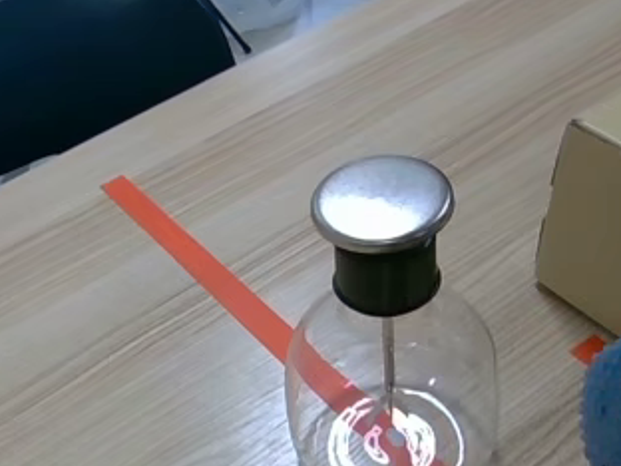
1. Depth estimate for the point at (245,371), please. Use m.
~0.418 m
2. Of the two, the point at (257,186) and the point at (426,361), which one is farther back?
the point at (257,186)
3. What's the depth of the point at (225,16) in this frame? Use m.
~2.013 m
4. What distance separates the point at (558,359) from the camera? Use m.
~0.412 m
5. What depth does the camera see the point at (572,397) at? Use m.
~0.393 m
